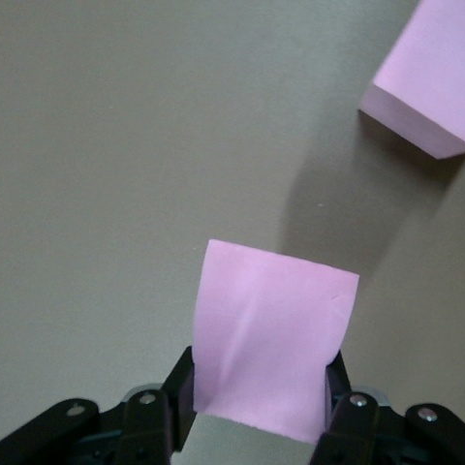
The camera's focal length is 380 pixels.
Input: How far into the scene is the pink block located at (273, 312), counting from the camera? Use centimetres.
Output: approx. 14.0 centimetres
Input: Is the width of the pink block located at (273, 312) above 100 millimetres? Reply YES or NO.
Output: NO
